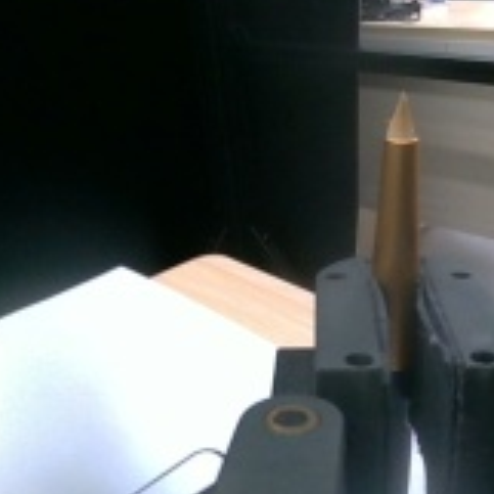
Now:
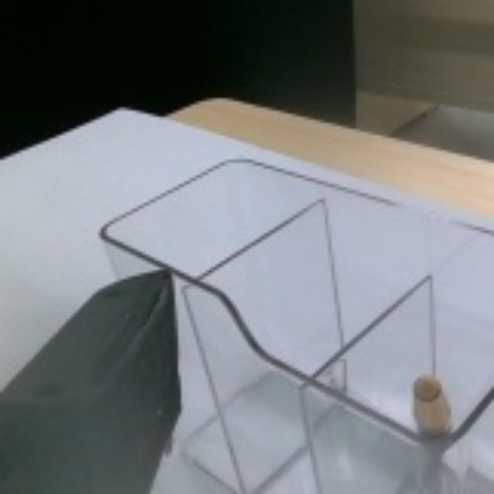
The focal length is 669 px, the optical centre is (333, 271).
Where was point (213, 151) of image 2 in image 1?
[198, 329]
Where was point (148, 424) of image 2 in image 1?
on the gripper
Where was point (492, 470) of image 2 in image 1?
out of view
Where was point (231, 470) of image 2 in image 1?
out of view
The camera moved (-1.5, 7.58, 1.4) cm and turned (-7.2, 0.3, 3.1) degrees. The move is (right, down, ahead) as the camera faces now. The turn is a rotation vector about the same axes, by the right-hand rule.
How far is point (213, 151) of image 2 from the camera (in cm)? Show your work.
Match in image 1: (198, 329)
Lens distortion: small
With the camera's turn undone = (198, 329) rotated by (7.2, -0.3, -3.1) degrees = (196, 252)
Disparity in y = 252 − 151 = 101 px
Pixels from centre = 252 − 271 = -19 px
Depth = (focal length × move down − pixels from centre × move ahead) / disparity = (669 × 7.58 − (-19) × 1.4) / 101 = (5071.02 − (-26.6)) / 101 = 5097.62 / 101 = 50.5 cm
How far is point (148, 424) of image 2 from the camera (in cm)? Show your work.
Match in image 1: it moves with the camera, so can't triangulate
Depth by eye ≈ 8.4 cm
